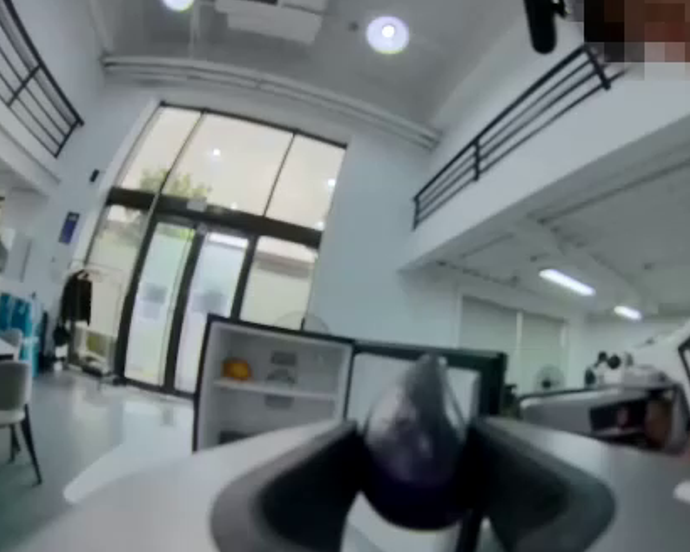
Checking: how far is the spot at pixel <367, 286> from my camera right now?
Roughly 358.6 centimetres.
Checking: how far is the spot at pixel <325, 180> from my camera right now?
Roughly 411.1 centimetres.
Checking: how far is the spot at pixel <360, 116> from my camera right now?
Roughly 382.9 centimetres.
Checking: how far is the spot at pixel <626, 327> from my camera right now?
Roughly 293.3 centimetres.
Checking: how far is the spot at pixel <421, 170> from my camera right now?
Roughly 414.3 centimetres.
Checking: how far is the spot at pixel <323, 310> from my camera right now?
Roughly 342.2 centimetres.
